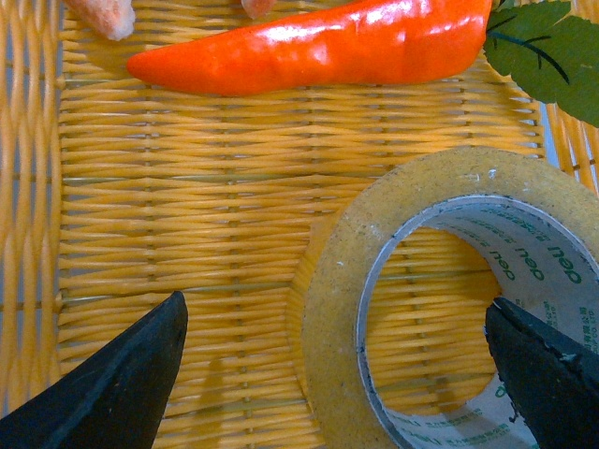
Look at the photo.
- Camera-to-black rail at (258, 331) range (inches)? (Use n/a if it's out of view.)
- n/a
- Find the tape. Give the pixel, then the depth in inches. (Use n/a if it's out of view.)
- (420, 187), 4.2 inches
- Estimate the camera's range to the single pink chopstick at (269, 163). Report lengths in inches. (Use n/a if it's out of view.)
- n/a
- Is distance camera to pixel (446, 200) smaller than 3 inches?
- No
